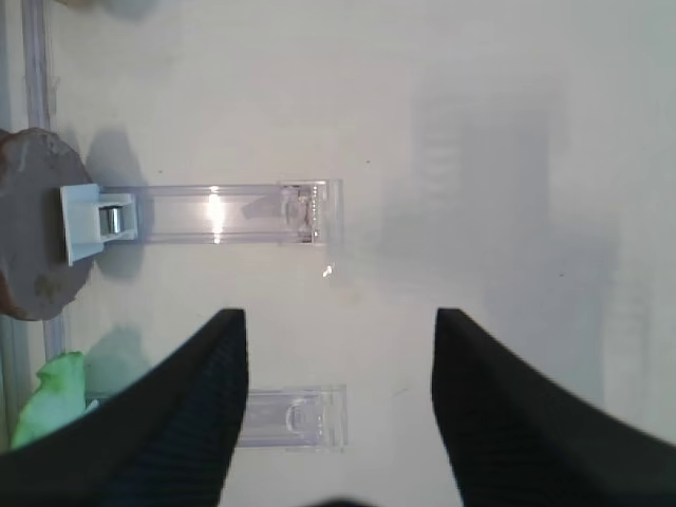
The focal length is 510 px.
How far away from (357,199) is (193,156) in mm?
98

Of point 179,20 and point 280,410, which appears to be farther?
point 280,410

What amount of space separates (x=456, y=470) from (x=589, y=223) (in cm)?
23.7

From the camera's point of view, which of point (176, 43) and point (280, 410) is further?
point (280, 410)

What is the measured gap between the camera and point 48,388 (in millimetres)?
250

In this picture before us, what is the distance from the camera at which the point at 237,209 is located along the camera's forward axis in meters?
0.30

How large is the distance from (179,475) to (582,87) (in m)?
0.29

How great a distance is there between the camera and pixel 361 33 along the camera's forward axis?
0.29 metres

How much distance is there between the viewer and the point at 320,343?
0.31 m

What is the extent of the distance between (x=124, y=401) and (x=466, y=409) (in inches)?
2.34

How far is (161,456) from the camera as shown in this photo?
2.65 inches

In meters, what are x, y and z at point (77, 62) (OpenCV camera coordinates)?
(-0.149, -0.099, 0.294)

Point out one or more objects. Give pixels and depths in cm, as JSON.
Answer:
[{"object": "patty", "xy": [37, 226], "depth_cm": 24.0}]

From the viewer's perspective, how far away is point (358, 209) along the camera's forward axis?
302mm

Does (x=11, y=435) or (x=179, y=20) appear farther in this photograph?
(x=11, y=435)

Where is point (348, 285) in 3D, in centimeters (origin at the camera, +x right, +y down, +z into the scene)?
(0.4, 2.9, 30.8)

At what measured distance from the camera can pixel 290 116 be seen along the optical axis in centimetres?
29.6

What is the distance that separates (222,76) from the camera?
0.29 m
